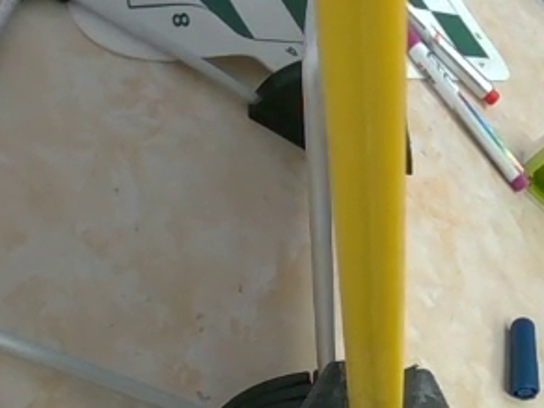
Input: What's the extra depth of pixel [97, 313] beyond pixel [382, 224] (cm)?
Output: 15.8 cm.
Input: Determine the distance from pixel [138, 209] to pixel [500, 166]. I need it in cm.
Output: 24.7 cm.
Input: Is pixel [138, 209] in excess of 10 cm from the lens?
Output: Yes.
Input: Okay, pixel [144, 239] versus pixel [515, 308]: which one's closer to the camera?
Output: Pixel [144, 239].
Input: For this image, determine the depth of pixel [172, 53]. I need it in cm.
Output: 32.4 cm.
